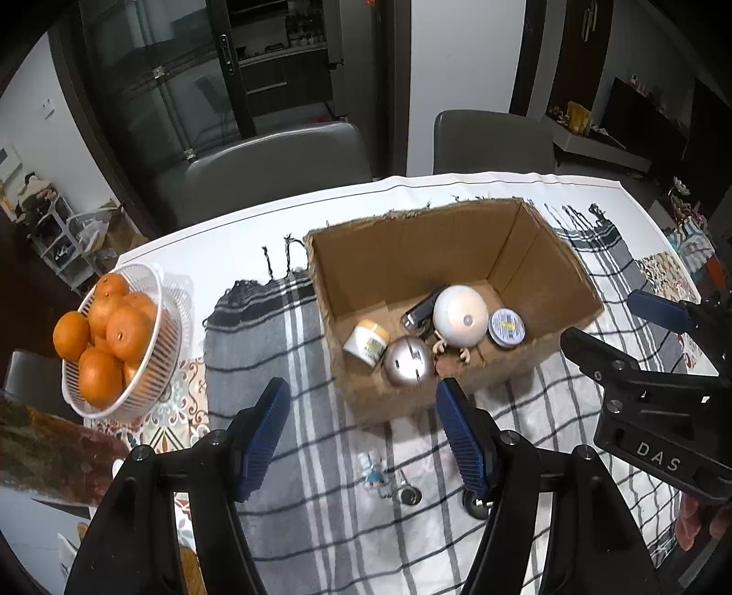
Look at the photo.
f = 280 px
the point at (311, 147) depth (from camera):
45.5 cm.
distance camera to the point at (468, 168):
53.9 cm.
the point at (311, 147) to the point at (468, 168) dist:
34.2 cm.
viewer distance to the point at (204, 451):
7.0 cm.
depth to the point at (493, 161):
53.6 cm.
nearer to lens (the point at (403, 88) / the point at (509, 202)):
The point at (509, 202).
